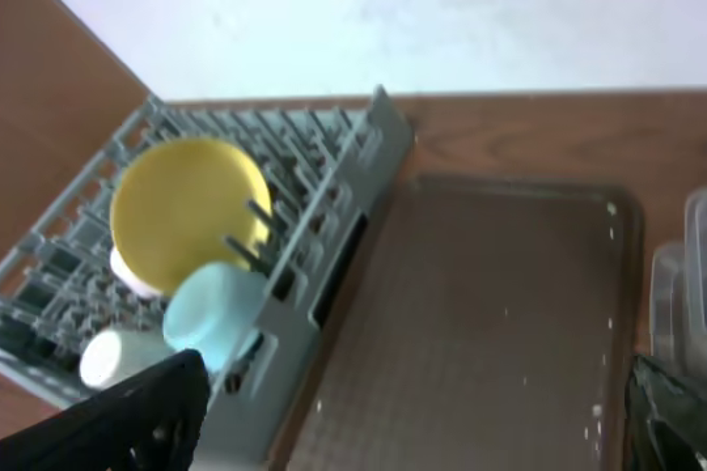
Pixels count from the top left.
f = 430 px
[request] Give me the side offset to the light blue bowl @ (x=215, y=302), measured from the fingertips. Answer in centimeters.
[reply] Left by 19.7 cm
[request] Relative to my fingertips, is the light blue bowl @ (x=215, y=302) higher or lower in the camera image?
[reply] Higher
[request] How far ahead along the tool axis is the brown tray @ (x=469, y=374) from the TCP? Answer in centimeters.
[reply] 23.8 cm
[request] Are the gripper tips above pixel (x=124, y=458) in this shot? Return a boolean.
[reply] True
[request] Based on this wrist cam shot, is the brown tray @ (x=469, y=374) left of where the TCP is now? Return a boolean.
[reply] False
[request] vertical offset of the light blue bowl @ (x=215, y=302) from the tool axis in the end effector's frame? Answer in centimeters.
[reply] Down by 16.7 cm
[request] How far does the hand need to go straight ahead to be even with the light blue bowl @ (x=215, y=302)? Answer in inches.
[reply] 11.1 in
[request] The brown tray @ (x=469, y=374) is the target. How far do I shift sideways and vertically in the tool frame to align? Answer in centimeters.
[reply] Right by 5.3 cm / down by 21.7 cm
